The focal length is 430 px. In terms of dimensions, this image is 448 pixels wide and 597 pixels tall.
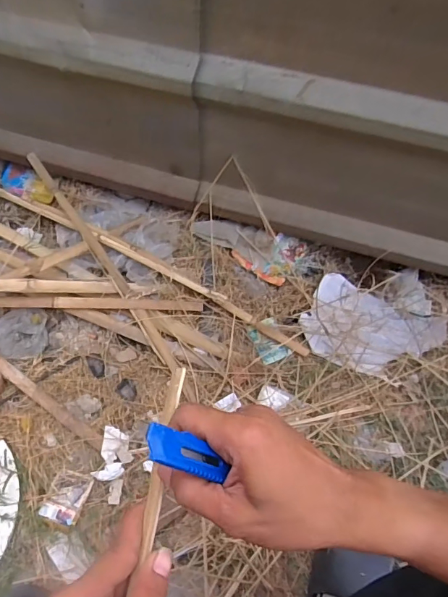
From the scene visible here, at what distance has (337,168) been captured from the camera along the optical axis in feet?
3.217

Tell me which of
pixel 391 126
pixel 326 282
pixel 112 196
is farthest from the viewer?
pixel 112 196

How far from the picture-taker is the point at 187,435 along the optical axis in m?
0.251

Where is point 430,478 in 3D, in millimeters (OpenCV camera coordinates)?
(370, 330, 775)

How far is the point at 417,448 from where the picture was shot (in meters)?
0.798

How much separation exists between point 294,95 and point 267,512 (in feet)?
2.368

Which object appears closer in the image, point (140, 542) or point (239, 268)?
point (140, 542)

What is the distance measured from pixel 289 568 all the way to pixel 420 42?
2.795 feet

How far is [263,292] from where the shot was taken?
0.988 meters

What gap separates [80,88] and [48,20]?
4.48 inches

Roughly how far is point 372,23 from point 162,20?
319 millimetres

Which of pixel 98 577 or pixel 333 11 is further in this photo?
pixel 333 11

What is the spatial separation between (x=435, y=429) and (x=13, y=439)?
0.793m

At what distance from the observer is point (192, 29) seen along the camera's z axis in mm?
768

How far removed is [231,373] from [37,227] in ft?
1.948

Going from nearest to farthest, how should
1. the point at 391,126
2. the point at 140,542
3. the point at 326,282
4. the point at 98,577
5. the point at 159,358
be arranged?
1. the point at 98,577
2. the point at 140,542
3. the point at 391,126
4. the point at 159,358
5. the point at 326,282

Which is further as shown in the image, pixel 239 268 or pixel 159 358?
pixel 239 268

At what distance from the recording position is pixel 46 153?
105.7 cm

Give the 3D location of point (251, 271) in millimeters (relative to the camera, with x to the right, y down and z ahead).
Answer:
(57, -49, 1015)

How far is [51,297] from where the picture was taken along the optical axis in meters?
0.886

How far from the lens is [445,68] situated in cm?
76.7

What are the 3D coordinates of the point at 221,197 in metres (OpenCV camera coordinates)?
(-0.011, -0.205, 0.992)

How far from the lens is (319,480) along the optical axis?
252 millimetres
